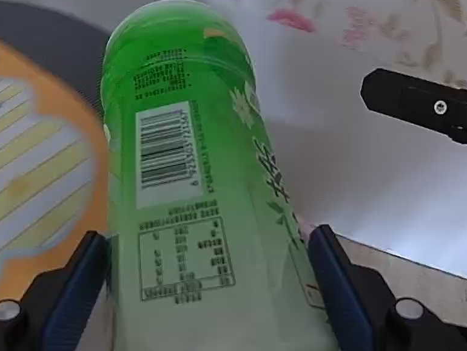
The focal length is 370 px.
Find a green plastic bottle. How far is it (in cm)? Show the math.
Pixel: (201, 221)
Opposite edges: (110, 263), (309, 260)
Apparent size = sqrt((309 - 110)^2 + (263 - 260)^2) = 199 px
Physical size: about 5.3 cm
Depth = focal length * physical size / apparent size = 370 * 5.3 / 199 = 9.9 cm
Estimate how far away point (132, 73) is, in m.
0.135
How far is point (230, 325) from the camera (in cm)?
7.7
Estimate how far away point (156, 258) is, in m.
0.090
